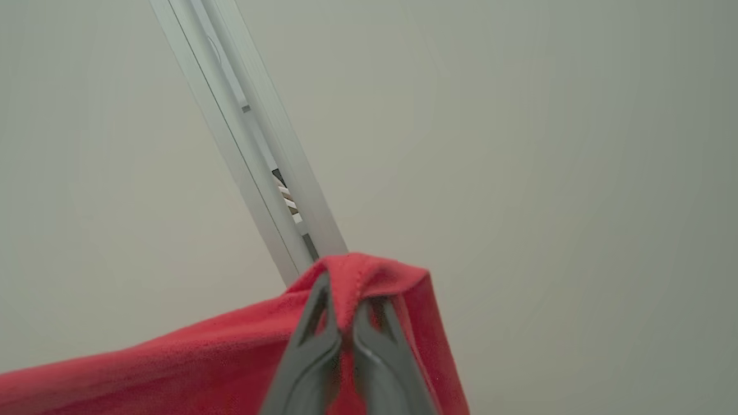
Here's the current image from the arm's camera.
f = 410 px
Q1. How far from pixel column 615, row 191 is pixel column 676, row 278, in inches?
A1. 4 inches

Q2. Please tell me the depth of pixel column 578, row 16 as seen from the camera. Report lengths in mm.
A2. 375 millimetres

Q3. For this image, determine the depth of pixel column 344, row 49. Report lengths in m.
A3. 0.40 metres

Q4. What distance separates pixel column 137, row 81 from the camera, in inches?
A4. 17 inches

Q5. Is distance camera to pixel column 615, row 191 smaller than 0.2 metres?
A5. no

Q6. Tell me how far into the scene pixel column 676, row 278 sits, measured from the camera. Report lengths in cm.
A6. 37 centimetres

